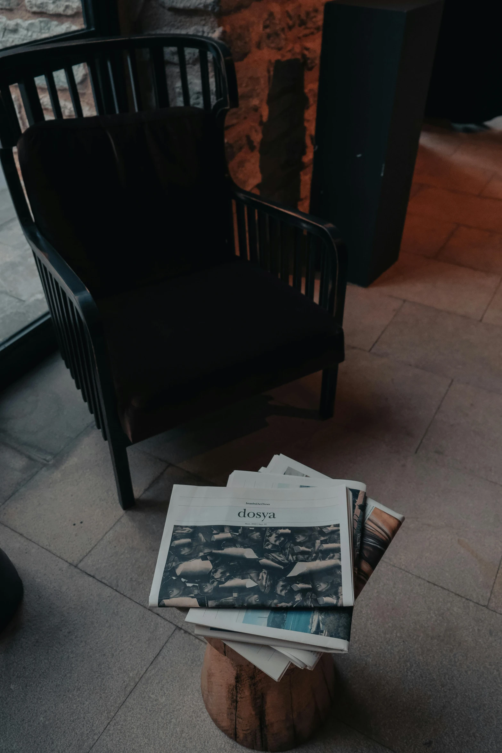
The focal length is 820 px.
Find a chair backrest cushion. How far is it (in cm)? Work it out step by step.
Location: (130, 194)
Endpoints: (23, 176), (229, 212)
Size in pixels = sqrt((229 - 23)^2 + (212 - 176)^2) = 209 px
Real size ≈ 54.0 cm
Depth = focal length * real size / size in pixels = 820 * 54.0 / 209 = 211.9 cm
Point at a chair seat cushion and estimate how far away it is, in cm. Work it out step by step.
Location: (210, 344)
Endpoints: (111, 367), (328, 315)
Size in pixels = sqrt((328 - 111)^2 + (367 - 315)^2) = 223 px
Real size ≈ 53.0 cm
Depth = focal length * real size / size in pixels = 820 * 53.0 / 223 = 194.9 cm
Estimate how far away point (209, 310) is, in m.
2.026
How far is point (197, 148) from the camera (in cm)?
217.6
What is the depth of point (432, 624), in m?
1.770
